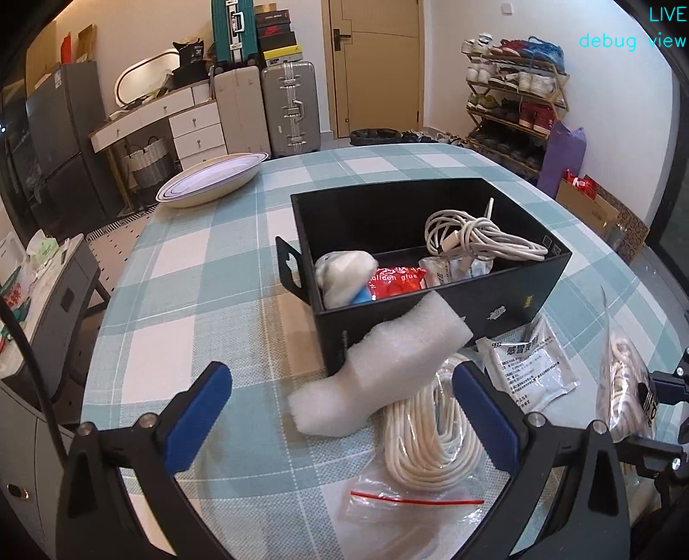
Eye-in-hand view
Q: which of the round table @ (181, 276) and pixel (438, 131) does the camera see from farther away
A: pixel (438, 131)
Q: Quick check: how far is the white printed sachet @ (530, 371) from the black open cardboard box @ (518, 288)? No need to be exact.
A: approximately 6 centimeters
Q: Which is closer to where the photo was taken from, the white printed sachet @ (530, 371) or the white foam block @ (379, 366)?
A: the white foam block
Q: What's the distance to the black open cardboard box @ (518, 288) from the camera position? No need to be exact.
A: approximately 14 centimeters
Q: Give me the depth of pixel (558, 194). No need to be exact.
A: approximately 92 centimeters
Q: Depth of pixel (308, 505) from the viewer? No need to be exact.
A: approximately 11 centimeters
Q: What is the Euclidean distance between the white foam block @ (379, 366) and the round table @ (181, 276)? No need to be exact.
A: approximately 23 centimeters
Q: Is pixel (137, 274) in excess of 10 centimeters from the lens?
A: yes
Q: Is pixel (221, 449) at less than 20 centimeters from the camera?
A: yes
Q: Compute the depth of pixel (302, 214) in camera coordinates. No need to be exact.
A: approximately 20 centimeters
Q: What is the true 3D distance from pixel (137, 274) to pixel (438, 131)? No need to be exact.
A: approximately 252 centimeters
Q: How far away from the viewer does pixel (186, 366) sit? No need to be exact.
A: approximately 17 centimeters
